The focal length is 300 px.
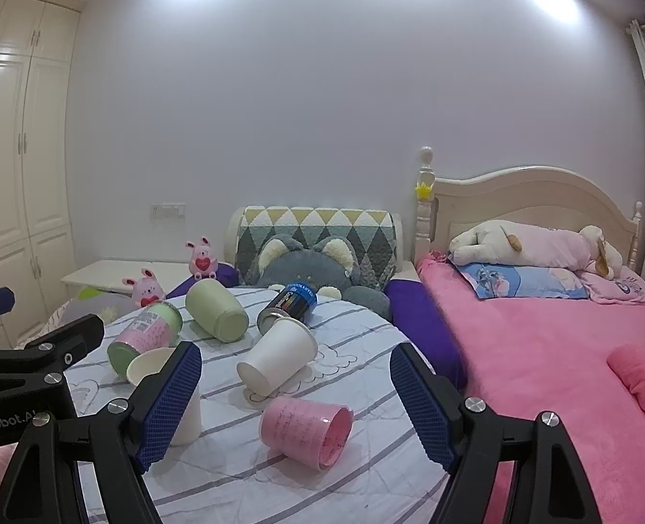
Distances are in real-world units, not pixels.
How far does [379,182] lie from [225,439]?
117.2cm

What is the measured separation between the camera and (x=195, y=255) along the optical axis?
3.311 ft

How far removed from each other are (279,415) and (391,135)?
3.941 ft

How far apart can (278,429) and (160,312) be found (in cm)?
26.0

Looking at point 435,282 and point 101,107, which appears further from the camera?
point 101,107

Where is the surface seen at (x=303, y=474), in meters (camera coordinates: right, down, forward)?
(-0.012, 0.188, 0.211)

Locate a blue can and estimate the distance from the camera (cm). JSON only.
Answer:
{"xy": [290, 305], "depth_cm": 42.7}

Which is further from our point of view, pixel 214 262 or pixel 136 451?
pixel 214 262

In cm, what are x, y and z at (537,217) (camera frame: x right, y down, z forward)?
(105.1, -22.1, 114.7)

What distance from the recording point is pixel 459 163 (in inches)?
45.88

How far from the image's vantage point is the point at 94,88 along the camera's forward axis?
1165 mm

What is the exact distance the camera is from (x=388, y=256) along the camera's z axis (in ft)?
3.714

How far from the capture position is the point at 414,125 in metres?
1.138

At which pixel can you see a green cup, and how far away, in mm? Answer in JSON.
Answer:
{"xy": [216, 309], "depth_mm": 409}

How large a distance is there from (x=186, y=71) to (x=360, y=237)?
1177mm

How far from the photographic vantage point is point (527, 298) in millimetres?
884

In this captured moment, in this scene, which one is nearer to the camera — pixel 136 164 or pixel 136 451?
pixel 136 451

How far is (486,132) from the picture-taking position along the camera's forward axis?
1.100 meters

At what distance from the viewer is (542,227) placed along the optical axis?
1.151 meters

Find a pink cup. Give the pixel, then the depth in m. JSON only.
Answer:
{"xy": [307, 429], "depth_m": 0.213}
